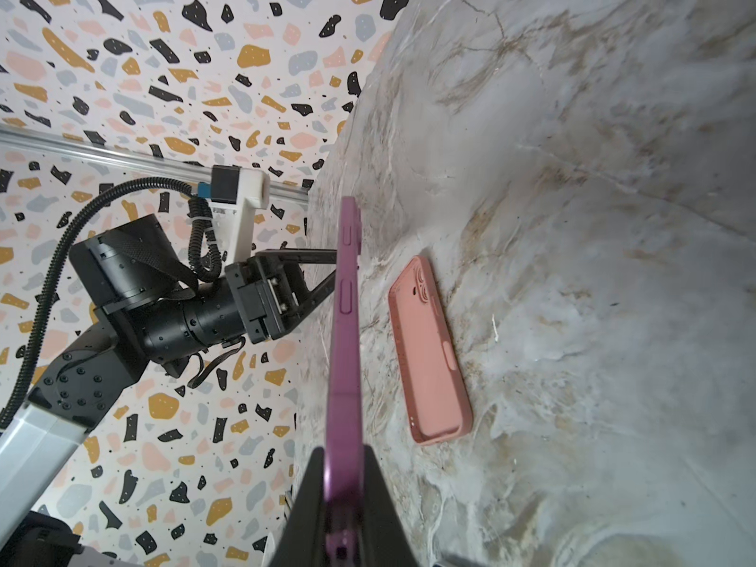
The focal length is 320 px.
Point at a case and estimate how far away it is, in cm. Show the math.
Pixel: (430, 348)
Opposite edges: (406, 266), (445, 441)
Apparent size = √((445 − 406)² + (441 − 266)²) = 179 px
Physical size ≈ 15.6 cm
Distance from the camera = focal length × physical size ÷ apparent size = 320 × 15.6 ÷ 179 = 27.9 cm
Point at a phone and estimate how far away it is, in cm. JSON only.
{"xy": [344, 319], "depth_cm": 9.1}
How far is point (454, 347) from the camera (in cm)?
25.7
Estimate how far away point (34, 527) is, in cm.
33.7
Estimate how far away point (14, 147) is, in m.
0.72
